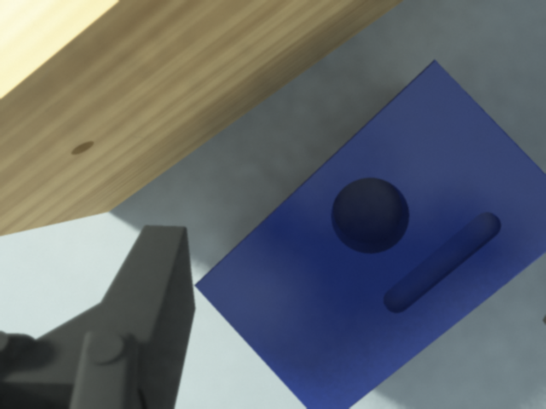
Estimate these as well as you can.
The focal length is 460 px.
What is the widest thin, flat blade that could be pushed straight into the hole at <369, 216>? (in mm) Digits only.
25

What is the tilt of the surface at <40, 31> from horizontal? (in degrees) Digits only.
0

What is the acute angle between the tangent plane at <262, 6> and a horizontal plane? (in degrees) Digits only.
90

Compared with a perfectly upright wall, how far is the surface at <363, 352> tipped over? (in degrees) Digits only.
90

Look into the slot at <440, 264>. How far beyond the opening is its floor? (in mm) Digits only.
3

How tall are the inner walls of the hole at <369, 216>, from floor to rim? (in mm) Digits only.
20

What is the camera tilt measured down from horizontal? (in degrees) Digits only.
79

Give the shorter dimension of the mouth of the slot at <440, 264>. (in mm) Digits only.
9

